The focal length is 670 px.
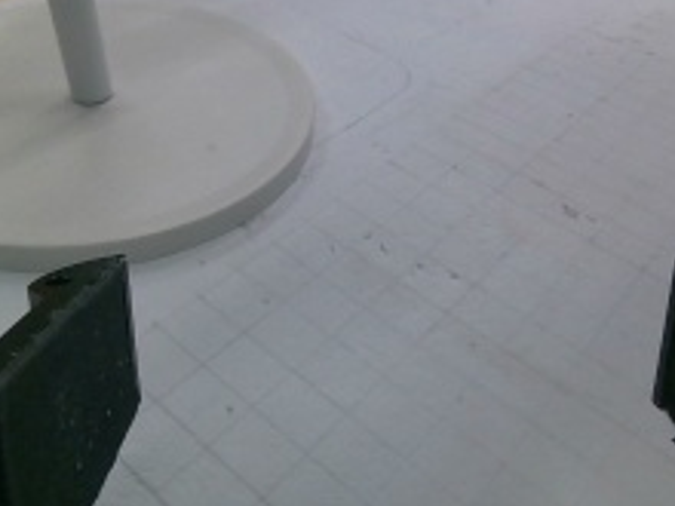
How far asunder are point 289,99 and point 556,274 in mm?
150

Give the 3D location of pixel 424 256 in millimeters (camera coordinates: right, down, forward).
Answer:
(35, 1, 270)

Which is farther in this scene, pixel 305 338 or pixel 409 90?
pixel 409 90

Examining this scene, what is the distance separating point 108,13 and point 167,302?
210mm

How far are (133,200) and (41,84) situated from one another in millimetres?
99

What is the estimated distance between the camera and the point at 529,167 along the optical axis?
32.2 centimetres

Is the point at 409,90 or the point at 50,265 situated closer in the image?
the point at 50,265

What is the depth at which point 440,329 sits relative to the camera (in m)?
0.24

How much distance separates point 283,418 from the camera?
0.21m

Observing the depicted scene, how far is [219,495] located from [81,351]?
12.3 cm

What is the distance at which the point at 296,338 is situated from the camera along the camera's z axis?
9.22 inches

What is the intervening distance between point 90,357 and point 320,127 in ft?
0.84

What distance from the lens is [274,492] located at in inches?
7.61

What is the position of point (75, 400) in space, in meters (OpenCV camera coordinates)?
(-0.032, 0.018, 0.080)

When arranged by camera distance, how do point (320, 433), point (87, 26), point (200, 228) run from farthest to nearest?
point (87, 26)
point (200, 228)
point (320, 433)

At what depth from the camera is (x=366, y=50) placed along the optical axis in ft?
1.28

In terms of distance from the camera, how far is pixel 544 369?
235mm

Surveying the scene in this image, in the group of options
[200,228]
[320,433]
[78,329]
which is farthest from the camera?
[200,228]

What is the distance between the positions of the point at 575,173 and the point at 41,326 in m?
0.29

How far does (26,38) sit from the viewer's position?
344mm

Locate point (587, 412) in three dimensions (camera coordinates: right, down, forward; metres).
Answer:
(0.084, 0.054, 0.223)

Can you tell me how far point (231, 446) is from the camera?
0.665ft
